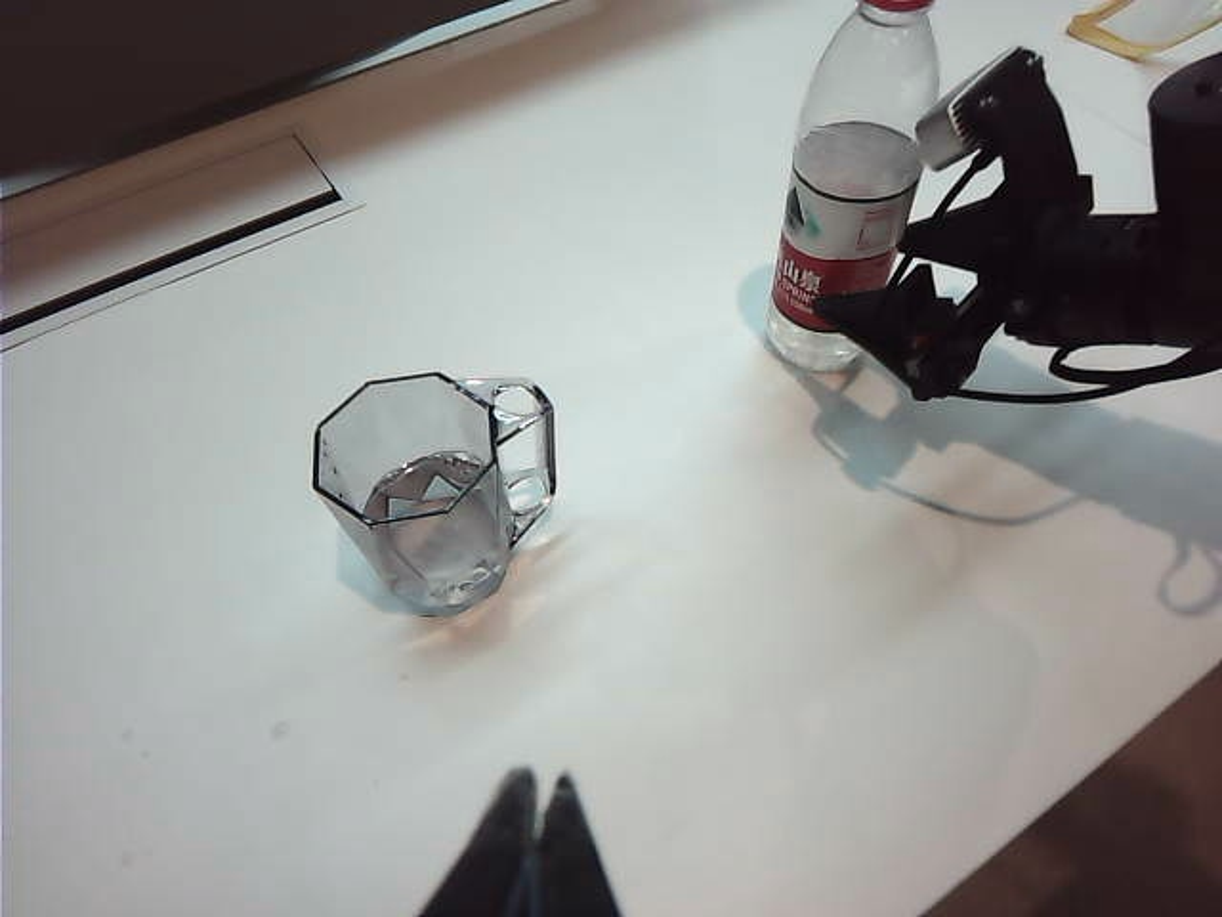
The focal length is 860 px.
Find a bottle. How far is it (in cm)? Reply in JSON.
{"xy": [854, 172], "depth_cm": 41.6}
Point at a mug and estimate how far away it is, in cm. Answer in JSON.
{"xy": [434, 467], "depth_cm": 44.6}
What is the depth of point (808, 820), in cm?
38.2
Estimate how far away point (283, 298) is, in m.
0.58
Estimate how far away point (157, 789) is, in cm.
39.7
